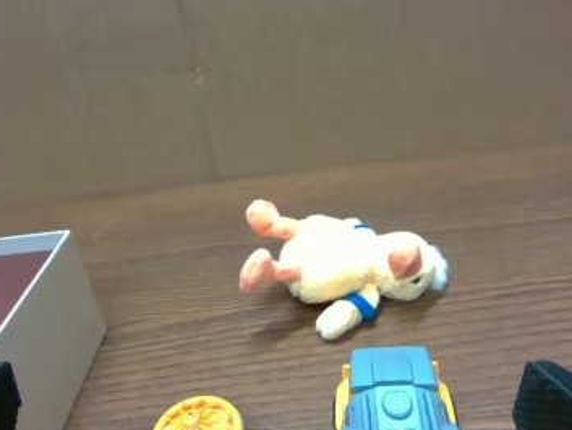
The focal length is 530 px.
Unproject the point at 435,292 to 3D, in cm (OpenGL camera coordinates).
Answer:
(11.2, -5.9, -40.7)

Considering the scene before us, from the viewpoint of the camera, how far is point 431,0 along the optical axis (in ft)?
1.74

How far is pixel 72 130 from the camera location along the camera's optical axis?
0.60 meters

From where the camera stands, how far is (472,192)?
538 millimetres

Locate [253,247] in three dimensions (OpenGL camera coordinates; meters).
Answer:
(-0.031, -0.030, -0.497)

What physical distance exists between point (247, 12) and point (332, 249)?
0.29 meters

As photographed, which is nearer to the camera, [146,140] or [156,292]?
[156,292]

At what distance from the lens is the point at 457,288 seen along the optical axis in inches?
16.05

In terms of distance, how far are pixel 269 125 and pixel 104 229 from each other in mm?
217

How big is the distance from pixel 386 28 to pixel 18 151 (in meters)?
0.45

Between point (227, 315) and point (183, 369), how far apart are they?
0.197 ft

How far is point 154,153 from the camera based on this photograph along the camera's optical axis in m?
0.61

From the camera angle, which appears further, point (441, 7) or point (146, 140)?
point (146, 140)

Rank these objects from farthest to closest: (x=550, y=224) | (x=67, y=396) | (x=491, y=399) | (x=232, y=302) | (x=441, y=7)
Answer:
(x=441, y=7) → (x=550, y=224) → (x=232, y=302) → (x=67, y=396) → (x=491, y=399)

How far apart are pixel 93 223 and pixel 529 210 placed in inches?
17.85

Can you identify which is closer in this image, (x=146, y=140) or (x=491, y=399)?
(x=491, y=399)

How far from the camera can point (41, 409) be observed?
308 millimetres

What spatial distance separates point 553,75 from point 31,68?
0.57 meters

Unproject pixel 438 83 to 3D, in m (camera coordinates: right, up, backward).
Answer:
(0.163, 0.142, -0.570)

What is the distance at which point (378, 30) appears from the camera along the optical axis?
545 millimetres

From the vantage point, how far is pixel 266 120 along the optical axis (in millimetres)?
594

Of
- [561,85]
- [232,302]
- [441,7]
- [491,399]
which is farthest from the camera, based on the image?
[561,85]

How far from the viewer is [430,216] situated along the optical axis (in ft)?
1.66
